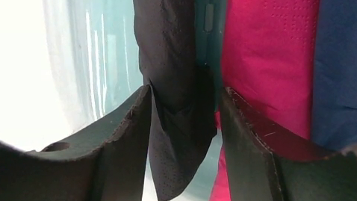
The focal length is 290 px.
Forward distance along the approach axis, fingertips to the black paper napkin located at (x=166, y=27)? 1.2 centimeters
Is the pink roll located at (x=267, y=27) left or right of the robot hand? right
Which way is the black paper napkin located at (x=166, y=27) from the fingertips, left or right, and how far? left by 0.8 centimeters
